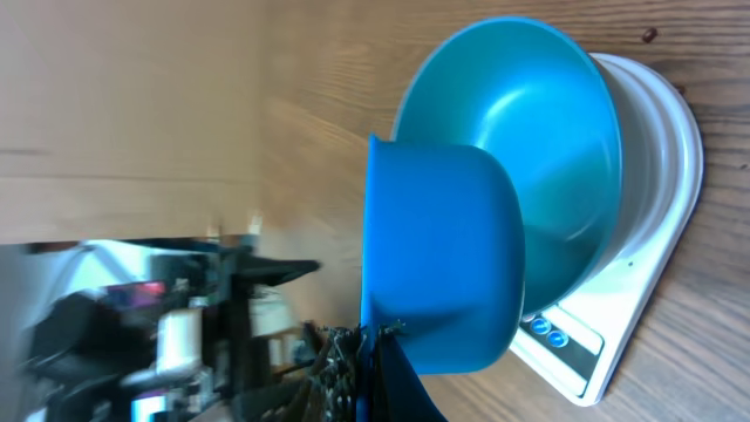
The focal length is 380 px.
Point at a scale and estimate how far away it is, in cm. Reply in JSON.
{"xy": [571, 339], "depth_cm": 25.4}
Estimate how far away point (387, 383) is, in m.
0.065
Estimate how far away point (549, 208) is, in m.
0.248
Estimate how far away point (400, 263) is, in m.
0.101
